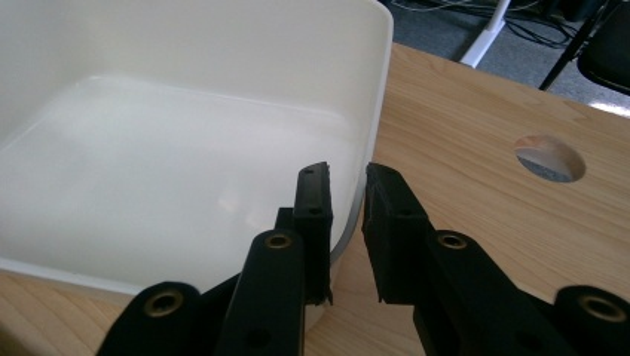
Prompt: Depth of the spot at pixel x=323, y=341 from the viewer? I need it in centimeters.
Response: Maybe 16.5 cm.

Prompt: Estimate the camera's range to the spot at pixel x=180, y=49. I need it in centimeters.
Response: Depth: 25.5 cm.

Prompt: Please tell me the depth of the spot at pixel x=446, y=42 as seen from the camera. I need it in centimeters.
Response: The depth is 149.7 cm.

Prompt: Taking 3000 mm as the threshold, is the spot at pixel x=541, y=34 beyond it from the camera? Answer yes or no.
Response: no

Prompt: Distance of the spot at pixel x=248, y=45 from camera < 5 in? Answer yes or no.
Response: no

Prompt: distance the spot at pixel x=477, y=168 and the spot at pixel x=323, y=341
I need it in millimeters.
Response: Around 165 mm, point to point.

